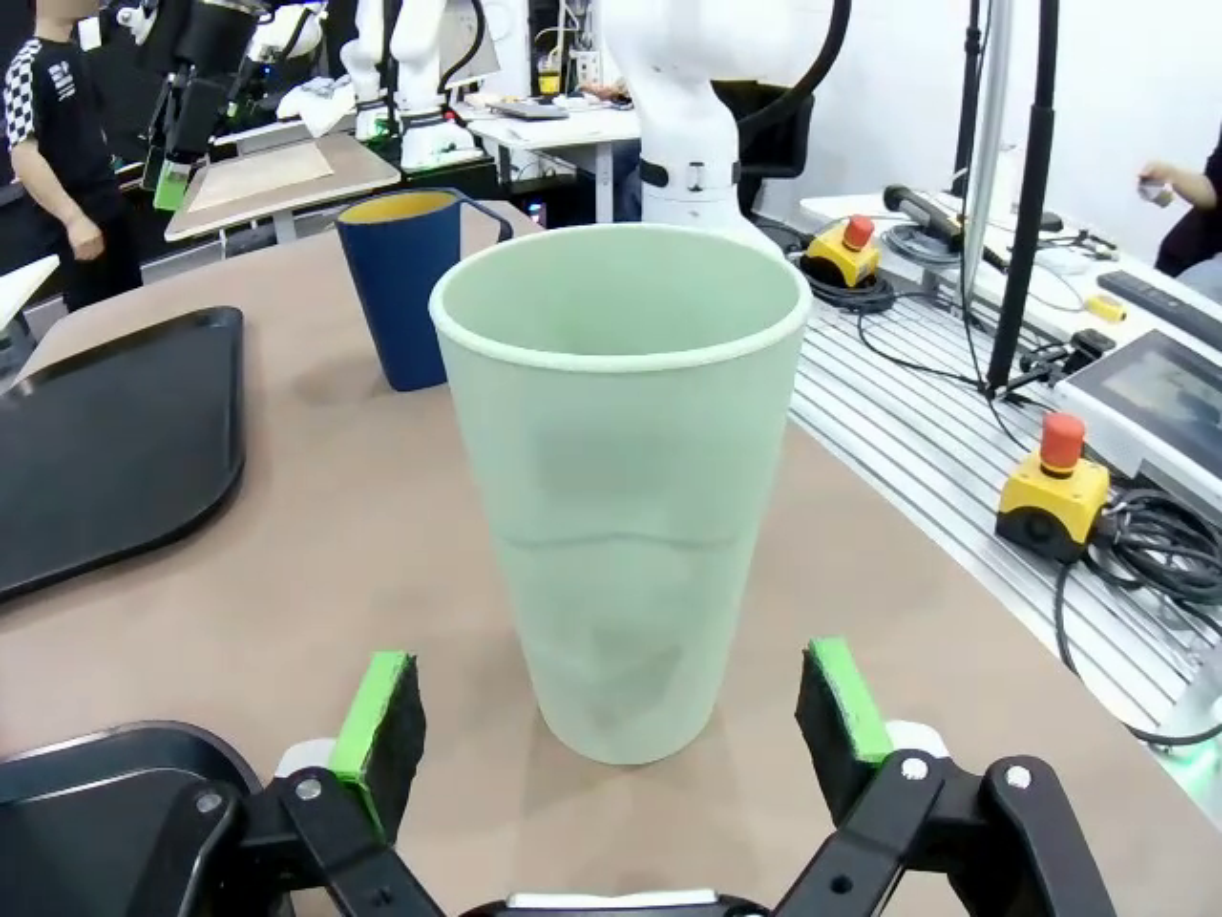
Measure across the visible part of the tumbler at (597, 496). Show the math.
Real span ≈ 7.1 cm
Endpoints: (490, 525), (780, 448)
Span in pixels = √((780 − 490)² + (525 − 448)²) = 300 px
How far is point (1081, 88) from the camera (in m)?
1.651
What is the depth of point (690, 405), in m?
0.128
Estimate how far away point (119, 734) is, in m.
0.209
